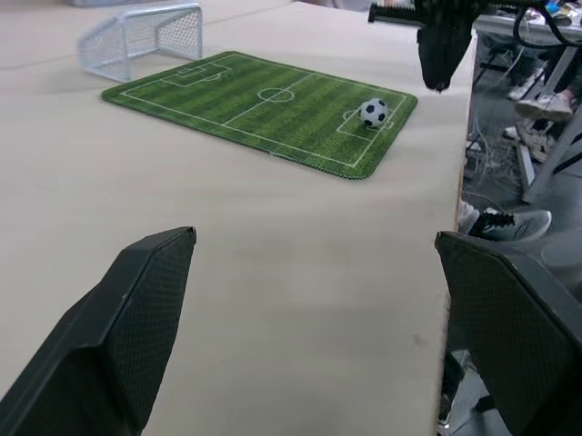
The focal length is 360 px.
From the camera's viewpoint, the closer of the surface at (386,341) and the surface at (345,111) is the surface at (386,341).
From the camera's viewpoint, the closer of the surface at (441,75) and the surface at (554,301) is the surface at (554,301).
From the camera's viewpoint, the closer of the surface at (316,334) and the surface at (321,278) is the surface at (316,334).
